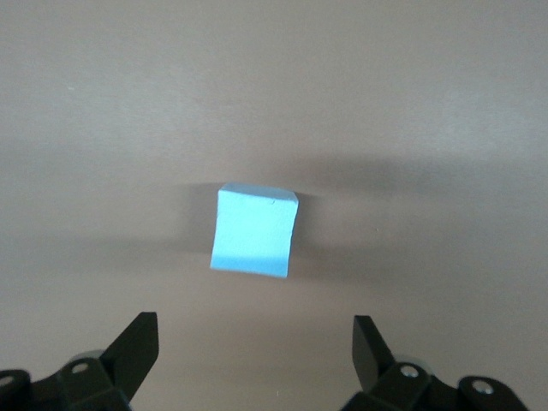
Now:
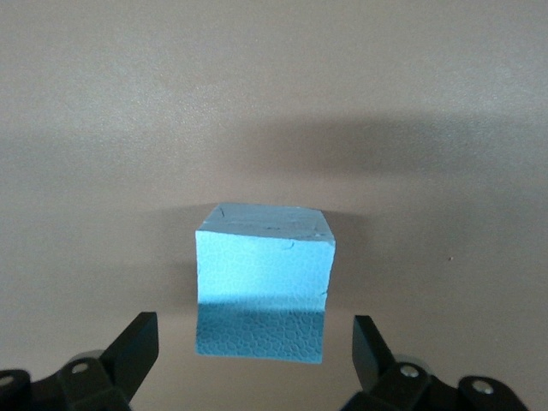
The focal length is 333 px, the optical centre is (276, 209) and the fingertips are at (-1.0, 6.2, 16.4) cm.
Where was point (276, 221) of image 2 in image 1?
[264, 192]
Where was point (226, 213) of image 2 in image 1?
[234, 187]
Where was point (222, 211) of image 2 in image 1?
[231, 186]
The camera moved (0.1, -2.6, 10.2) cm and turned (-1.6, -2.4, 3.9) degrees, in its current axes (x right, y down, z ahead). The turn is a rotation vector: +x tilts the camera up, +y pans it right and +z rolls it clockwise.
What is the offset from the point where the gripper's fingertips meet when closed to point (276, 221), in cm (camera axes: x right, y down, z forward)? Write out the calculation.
In image 1: (264, 192)
Lens distortion: small
Without the rotation = (264, 192) rotated by (1.6, 2.4, -3.9) degrees = (276, 183)
Disparity in y = 183 - 221 = -38 px
Pixels from centre = 183 - 209 = -26 px
Depth = (focal length * move down - pixels from centre * move ahead) / disparity = (333 * (-2.6) - (-26) * 10.2) / (-38) = (-865.8 - (-265.2)) / (-38) = -600.6 / (-38) = 15.8 cm
Right of the camera = (x - centre x) * depth / focal length = (276 - 276) * 15.8 / 333 = 0.0 cm
Down from the camera = (y - centre y) * depth / focal length = (221 - 209) * 15.8 / 333 = 0.6 cm
From the fingertips = (right, down, depth) - fingertips = (0.0, 0.6, 15.8) - (-1.0, 6.2, 16.4) = (1.0, -5.6, -0.6) cm
Would closing now pinch that exact spot? no
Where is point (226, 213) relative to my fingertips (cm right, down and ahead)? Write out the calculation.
In image 1: (234, 187)
Lens distortion: small
Without the rotation = (234, 187) rotated by (1.6, 2.4, -3.9) degrees = (246, 180)
Disparity in y = 180 - 213 = -33 px
Pixels from centre = 180 - 209 = -29 px
Depth = (focal length * move down - pixels from centre * move ahead) / disparity = (333 * (-2.6) - (-29) * 10.2) / (-33) = (-865.8 - (-295.8)) / (-33) = -570 / (-33) = 17.3 cm
Right of the camera = (x - centre x) * depth / focal length = (226 - 276) * 17.3 / 333 = -2.6 cm
Down from the camera = (y - centre y) * depth / focal length = (213 - 209) * 17.3 / 333 = 0.2 cm
From the fingertips = (right, down, depth) - fingertips = (-2.6, 0.2, 17.3) - (-1.0, 6.2, 16.4) = (-1.6, -6.0, 0.9) cm
Would closing now pinch that exact spot? no
